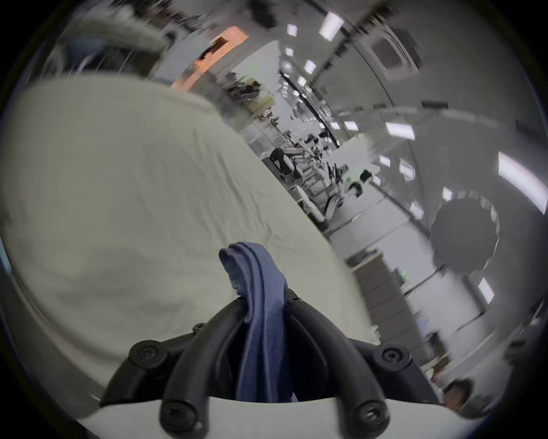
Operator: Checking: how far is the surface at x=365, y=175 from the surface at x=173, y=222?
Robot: 3.02 metres
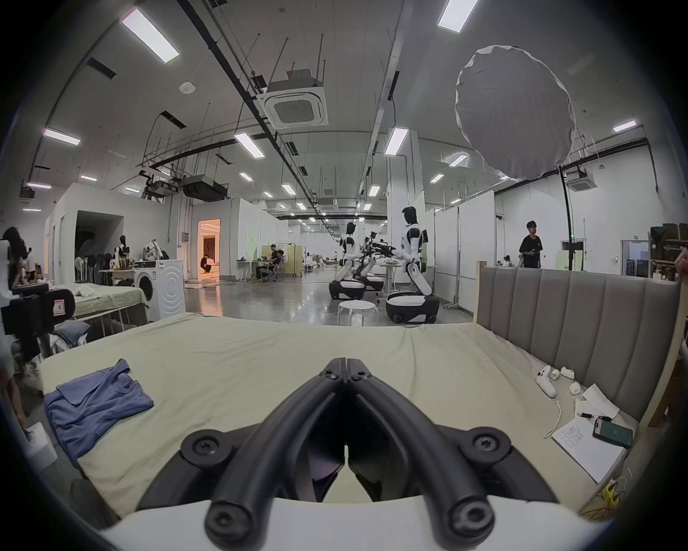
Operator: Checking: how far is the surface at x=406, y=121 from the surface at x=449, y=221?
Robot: 4.05 metres
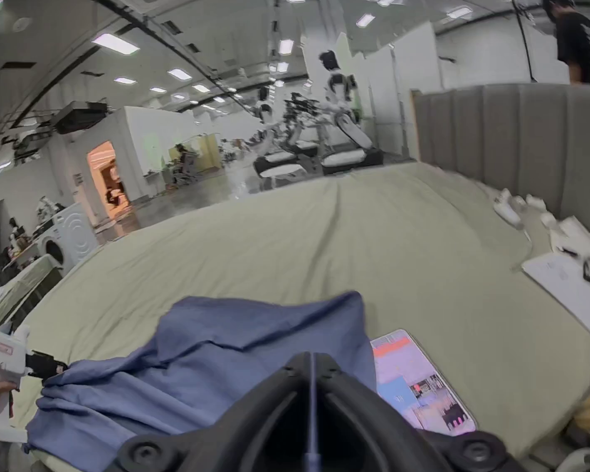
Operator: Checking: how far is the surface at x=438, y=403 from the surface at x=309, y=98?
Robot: 2.54 metres
